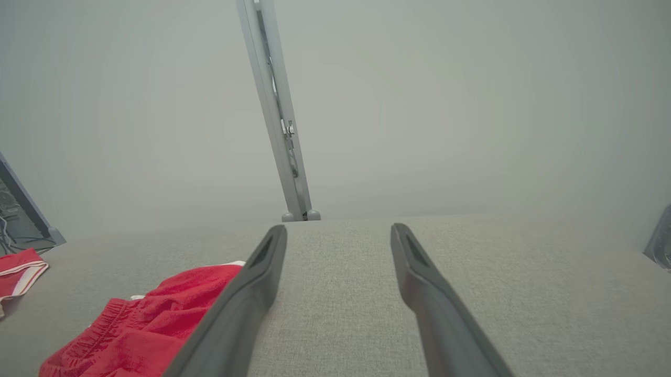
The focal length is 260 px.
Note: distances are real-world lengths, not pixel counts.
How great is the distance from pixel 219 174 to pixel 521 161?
0.791m

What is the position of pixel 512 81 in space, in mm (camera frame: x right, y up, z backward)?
(377, 271, -533)

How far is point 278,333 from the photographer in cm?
25.3

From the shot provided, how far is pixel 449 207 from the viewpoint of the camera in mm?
696

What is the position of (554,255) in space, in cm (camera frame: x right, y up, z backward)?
(27.5, -5.8, -31.3)

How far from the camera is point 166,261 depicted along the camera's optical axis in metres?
0.394

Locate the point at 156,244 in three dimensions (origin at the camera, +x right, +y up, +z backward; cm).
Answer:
(-31.9, -6.4, -45.9)

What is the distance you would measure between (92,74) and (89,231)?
23.08 inches

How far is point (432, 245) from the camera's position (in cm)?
35.5

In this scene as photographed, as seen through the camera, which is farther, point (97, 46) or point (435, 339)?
point (97, 46)

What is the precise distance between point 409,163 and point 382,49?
0.265 meters

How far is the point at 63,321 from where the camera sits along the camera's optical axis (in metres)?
0.304

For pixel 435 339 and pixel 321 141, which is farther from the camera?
pixel 321 141

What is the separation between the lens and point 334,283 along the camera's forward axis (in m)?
0.306

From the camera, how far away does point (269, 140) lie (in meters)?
0.679

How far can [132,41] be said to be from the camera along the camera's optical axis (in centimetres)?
60.2

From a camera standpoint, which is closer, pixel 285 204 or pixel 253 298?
pixel 253 298

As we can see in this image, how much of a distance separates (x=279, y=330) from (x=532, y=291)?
26.7 centimetres

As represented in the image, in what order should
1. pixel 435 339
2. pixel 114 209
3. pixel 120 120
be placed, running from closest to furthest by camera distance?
pixel 435 339 < pixel 120 120 < pixel 114 209

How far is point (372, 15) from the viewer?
0.523 m

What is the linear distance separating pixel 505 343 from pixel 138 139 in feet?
3.032

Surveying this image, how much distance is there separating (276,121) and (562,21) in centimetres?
63.3

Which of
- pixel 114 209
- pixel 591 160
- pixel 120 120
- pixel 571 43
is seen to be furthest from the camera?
pixel 114 209
